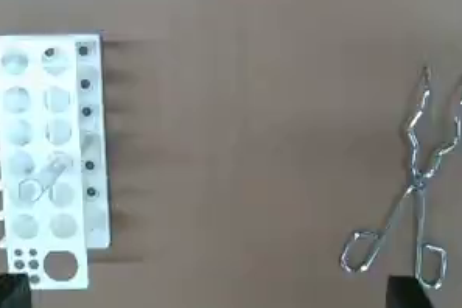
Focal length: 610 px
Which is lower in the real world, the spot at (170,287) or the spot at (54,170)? the spot at (170,287)
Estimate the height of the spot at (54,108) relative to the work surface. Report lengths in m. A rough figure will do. 0.09 m
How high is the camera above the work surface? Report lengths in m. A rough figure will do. 0.60 m
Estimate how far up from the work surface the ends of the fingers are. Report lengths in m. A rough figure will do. 0.45 m
